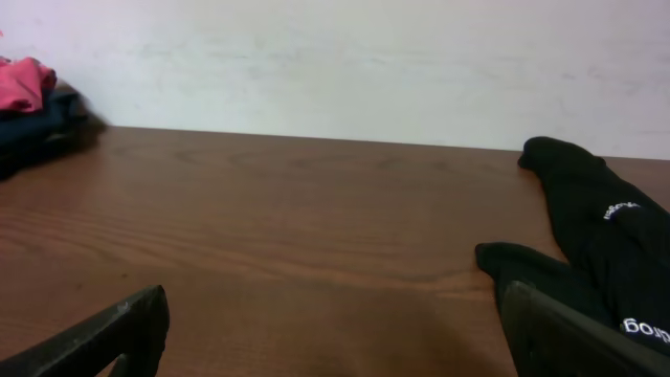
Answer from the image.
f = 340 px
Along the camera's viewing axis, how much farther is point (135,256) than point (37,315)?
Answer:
6.5cm
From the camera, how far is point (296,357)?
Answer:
25.8cm
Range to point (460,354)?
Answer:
26.2cm
